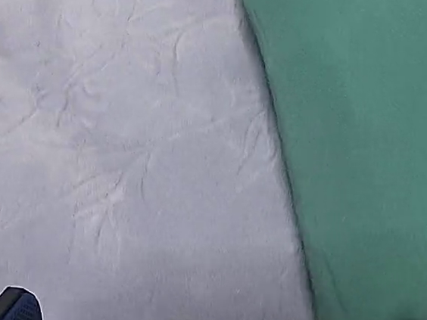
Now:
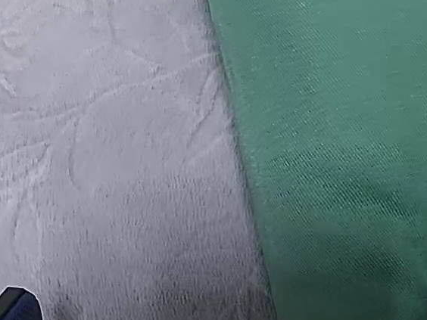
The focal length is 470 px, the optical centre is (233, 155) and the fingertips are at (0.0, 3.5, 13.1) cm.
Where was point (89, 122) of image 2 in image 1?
[158, 157]
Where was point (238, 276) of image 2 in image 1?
[275, 276]
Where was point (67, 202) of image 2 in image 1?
[140, 218]
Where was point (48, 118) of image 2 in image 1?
[123, 152]
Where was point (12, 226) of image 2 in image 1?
[96, 237]
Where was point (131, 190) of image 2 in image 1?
[191, 210]
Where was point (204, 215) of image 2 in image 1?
[249, 229]
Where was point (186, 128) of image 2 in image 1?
[234, 164]
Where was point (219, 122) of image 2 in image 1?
[258, 159]
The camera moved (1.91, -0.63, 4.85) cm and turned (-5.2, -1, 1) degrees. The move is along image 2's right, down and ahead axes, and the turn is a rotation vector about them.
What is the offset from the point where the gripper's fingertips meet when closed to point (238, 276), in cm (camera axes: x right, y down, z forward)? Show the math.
Same point in image 1: (275, 276)
Lens distortion: small
With the camera's turn undone = (275, 276) rotated by (5.2, 1, -1) degrees = (284, 231)
Parallax in x = 284 - 238 = 46 px
Pixels from centre = 284 - 233 = 51 px
Depth = (focal length × move right - pixels from centre × move ahead) / parallax = (470 × 1.91 - 51 × 4.85) / 46 = (897.7 - 247.35) / 46 = 650.35 / 46 = 14.1 cm
Right of the camera = (x - centre x) × depth / focal length = (238 - 233) × 14.1 / 470 = 0.1 cm
Down from the camera = (y - centre y) × depth / focal length = (276 - 155) × 14.1 / 470 = 3.6 cm
From the fingertips = (right, down, depth) - fingertips = (0.1, 3.6, 14.1) - (0.0, 3.5, 13.1) = (0.1, 0.1, 1.0) cm
Would closing now pinch that exact spot? maybe
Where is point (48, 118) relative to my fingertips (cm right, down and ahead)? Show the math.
Same point in image 1: (123, 152)
Lens distortion: too large to triangulate
Depth ≈ 14.4 cm
Right of the camera ≈ -6.0 cm
Down from the camera ≈ -1.2 cm
From the fingertips = (right, down, depth) - fingertips = (-6.0, -1.2, 14.4) - (0.0, 3.5, 13.1) = (-6.0, -4.7, 1.3) cm
Would closing now pinch that exact spot? no
